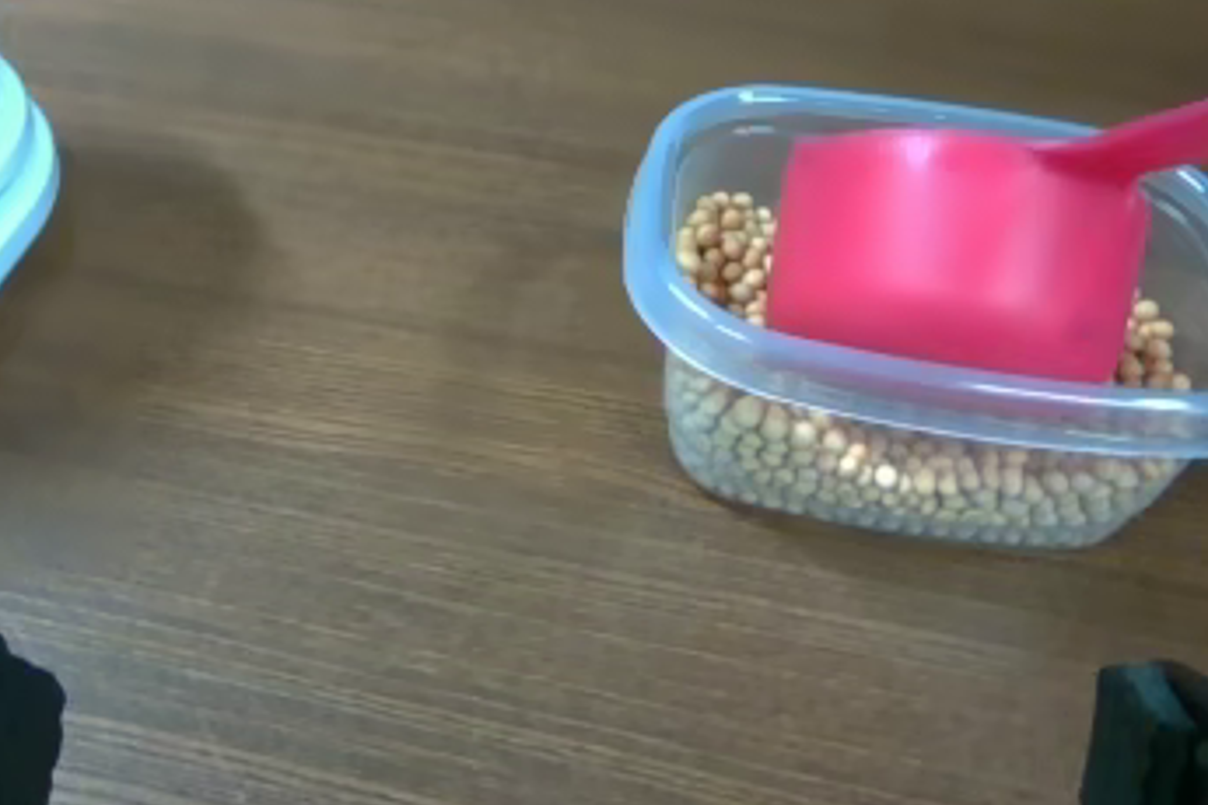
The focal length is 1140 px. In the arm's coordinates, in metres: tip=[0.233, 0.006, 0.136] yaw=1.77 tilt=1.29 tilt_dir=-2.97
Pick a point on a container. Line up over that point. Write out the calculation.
Container: at (845, 435)
Going straight down, the gripper lands: below the image
Error right in the image ≈ 0.073 m
Error up in the image ≈ 0.129 m
Image right, in the arm's axes = (cos(yaw), sin(yaw)) = (cos(1.77), sin(1.77)) = (-0.198, 0.980)
Image up, in the arm's axes = (-sin(yaw), cos(yaw)) = (-0.980, -0.198)
Move = error right × image right + error up × image up = 0.073 × (-0.198, 0.980) + 0.129 × (-0.980, -0.198) = (-0.141, 0.046) m
Goal = tip + move = (0.233, 0.006) + (-0.141, 0.046) = (0.092, 0.052) m
Length of the move = √((-0.141)² + 0.046²) = 0.148 m
Lined up to begin with (within 0.02 m)? 0.148 ≥ 0.02, so no
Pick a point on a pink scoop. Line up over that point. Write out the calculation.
Pink scoop: at (961, 239)
Going straight down, the gripper lands: below the image
Error right in the image ≈ 0.088 m
Error up in the image ≈ 0.141 m
Image right, in the arm's axes = (cos(yaw), sin(yaw)) = (cos(1.77), sin(1.77)) = (-0.198, 0.980)
Image up, in the arm's axes = (-sin(yaw), cos(yaw)) = (-0.980, -0.198)
Move = error right × image right + error up × image up = 0.088 × (-0.198, 0.980) + 0.141 × (-0.980, -0.198) = (-0.156, 0.058) m
Goal = tip + move = (0.233, 0.006) + (-0.156, 0.058) = (0.077, 0.064) m
Length of the move = √((-0.156)² + 0.058²) = 0.166 m
Lined up to begin with (within 0.02 m)? 0.166 ≥ 0.02, so no
